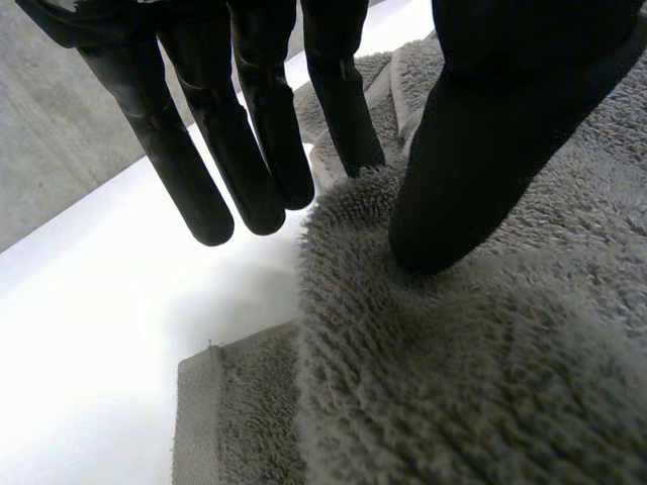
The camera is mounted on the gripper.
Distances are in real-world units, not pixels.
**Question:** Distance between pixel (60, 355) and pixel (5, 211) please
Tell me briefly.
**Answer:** Approximately 11.0 inches.

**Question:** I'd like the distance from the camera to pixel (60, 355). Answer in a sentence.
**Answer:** That's 10.9 inches.

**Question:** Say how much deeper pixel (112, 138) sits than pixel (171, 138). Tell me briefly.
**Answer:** About 15.8 inches.

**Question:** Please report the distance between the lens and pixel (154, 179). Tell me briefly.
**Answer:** Depth: 18.4 inches.

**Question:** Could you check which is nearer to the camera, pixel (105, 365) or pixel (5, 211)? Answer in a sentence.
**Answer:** Pretty sure it's pixel (105, 365).

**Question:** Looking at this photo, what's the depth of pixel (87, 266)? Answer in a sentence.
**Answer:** Pixel (87, 266) sits about 14.1 inches away.

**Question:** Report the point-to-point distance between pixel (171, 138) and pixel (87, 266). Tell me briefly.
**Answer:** Close to 11.7 inches.

